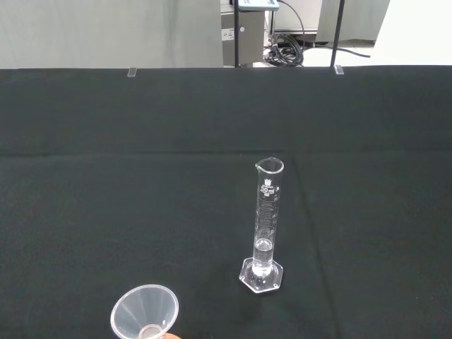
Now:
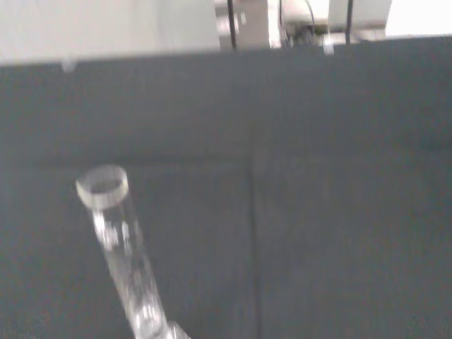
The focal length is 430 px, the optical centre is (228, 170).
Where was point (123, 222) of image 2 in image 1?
[278, 184]
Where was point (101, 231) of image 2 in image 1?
[265, 189]
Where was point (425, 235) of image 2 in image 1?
[420, 208]
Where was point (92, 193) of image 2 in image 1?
[264, 167]
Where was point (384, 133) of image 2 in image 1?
[388, 139]
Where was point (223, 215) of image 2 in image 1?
[282, 192]
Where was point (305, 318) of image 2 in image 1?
[348, 256]
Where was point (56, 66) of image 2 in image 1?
[123, 74]
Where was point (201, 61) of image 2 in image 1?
[241, 76]
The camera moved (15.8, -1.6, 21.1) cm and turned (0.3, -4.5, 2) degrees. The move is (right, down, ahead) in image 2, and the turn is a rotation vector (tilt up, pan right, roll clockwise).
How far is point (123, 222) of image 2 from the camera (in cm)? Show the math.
In image 1: (278, 184)
Lens distortion: small
Corrected for the turn = (278, 184) rotated by (-0.3, 4.5, -2) degrees = (313, 184)
Parallax in x = 313 - 123 = 190 px
Pixels from centre = 313 - 228 = 85 px
Depth = (focal length × move right - pixels from centre × move ahead) / parallax = (430 × 15.8 - 85 × 21.1) / 190 = (6794 - 1793.5) / 190 = 5000.5 / 190 = 26.3 cm
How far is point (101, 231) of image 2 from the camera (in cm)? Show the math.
In image 1: (265, 189)
Lens distortion: small
Corrected for the turn = (265, 189) rotated by (-0.3, 4.5, -2) degrees = (300, 190)
Parallax in x = 300 - 101 = 199 px
Pixels from centre = 300 - 228 = 72 px
Depth = (focal length × move right - pixels from centre × move ahead) / parallax = (430 × 15.8 - 72 × 21.1) / 199 = (6794 - 1519.2) / 199 = 5274.8 / 199 = 26.5 cm
